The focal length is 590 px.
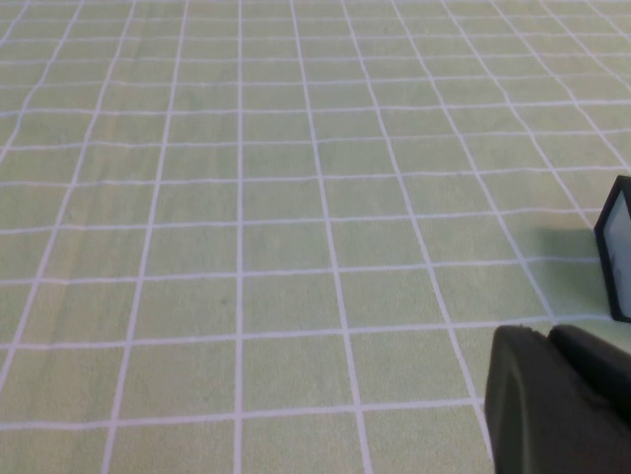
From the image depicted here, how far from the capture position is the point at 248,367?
0.265m

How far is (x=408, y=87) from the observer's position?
1.496 feet

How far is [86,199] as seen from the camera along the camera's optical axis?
34.9 centimetres

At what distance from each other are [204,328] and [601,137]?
30.1 cm

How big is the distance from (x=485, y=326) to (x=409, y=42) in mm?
311

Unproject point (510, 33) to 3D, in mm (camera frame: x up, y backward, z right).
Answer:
(188, -533, 176)

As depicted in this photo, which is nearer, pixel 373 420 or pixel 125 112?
pixel 373 420

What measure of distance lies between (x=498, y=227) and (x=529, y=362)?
25.6 centimetres

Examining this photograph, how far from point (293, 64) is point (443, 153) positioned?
0.159 m

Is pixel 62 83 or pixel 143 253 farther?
pixel 62 83

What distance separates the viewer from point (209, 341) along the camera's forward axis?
0.276 metres

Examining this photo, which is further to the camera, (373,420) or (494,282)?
(494,282)

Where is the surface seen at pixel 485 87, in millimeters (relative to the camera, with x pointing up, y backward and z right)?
(120, -458, 133)

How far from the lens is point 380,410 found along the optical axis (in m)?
0.251

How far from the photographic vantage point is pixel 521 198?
0.358 metres

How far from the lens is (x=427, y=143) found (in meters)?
0.399

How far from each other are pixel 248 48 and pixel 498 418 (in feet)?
1.461

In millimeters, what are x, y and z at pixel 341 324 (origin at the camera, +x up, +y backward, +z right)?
(-38, -284, 14)

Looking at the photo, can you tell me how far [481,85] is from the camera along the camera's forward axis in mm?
460

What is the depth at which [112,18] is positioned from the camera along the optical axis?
1.762 feet

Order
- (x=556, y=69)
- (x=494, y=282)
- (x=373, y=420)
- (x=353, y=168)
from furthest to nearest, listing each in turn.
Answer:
(x=556, y=69), (x=353, y=168), (x=494, y=282), (x=373, y=420)

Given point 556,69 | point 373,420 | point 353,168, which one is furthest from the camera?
point 556,69

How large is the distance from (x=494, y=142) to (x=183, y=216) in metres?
0.212
